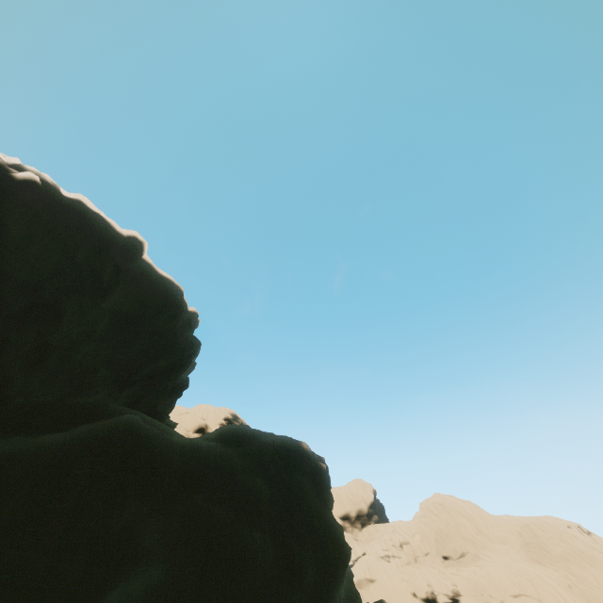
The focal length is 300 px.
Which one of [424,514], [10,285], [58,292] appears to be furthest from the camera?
[424,514]

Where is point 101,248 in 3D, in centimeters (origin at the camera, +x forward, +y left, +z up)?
(2795, 1856, 494)

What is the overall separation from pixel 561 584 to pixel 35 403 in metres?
69.1

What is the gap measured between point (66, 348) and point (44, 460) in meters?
8.20

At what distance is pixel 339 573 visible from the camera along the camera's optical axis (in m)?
16.8

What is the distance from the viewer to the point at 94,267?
2708 centimetres

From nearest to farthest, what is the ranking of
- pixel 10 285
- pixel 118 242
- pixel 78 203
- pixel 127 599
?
pixel 127 599 < pixel 10 285 < pixel 78 203 < pixel 118 242

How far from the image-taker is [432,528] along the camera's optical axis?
202 feet

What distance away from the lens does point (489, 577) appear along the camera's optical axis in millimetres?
48156

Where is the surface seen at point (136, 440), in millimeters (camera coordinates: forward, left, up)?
(19922, 10926, -9183)

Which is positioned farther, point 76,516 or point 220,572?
point 76,516

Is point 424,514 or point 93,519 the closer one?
point 93,519

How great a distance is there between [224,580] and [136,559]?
5328 millimetres

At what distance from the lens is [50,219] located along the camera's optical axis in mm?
23422

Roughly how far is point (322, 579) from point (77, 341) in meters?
24.6

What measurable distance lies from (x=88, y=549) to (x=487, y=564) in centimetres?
6308

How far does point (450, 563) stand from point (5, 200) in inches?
3185

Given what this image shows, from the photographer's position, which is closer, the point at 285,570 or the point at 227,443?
the point at 285,570

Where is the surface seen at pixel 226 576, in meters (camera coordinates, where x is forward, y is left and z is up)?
(13.97, 3.47, -12.72)

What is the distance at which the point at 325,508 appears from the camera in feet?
67.0

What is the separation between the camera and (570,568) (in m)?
46.2

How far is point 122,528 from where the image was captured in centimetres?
1684

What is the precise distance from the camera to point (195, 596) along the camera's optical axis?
43.4 feet
